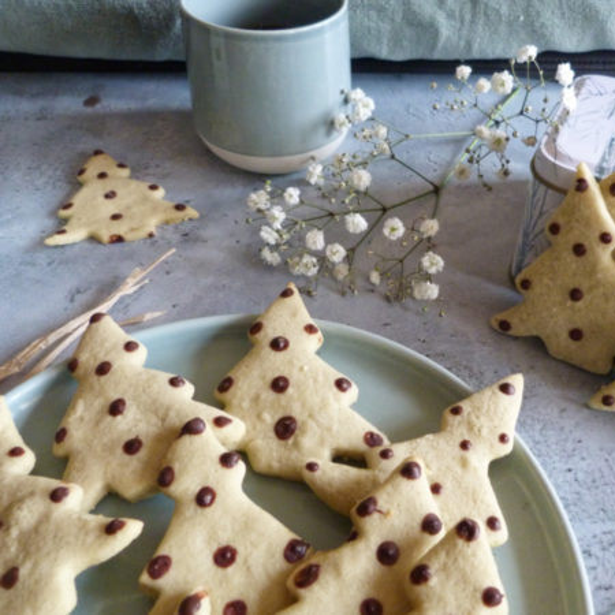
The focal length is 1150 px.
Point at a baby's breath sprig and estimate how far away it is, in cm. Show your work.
Location: (409, 223)
Opposite edges: (269, 264), (567, 64)
Size in the image = sqrt((567 - 269)^2 + (264 - 64)^2) = 359 px
Real size: about 16.3 cm
Depth = focal length * real size / size in the image = 1150 * 16.3 / 359 = 52.2 cm
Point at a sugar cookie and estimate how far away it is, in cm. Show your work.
Location: (115, 205)
Opposite edges: (58, 211), (194, 209)
Size in the image = sqrt((194 - 58)^2 + (211 - 209)^2) = 136 px
Real size: about 6.2 cm
Depth = focal length * real size / size in the image = 1150 * 6.2 / 136 = 52.4 cm
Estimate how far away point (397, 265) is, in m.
0.51
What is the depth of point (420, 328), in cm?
48.3
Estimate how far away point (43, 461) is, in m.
0.41
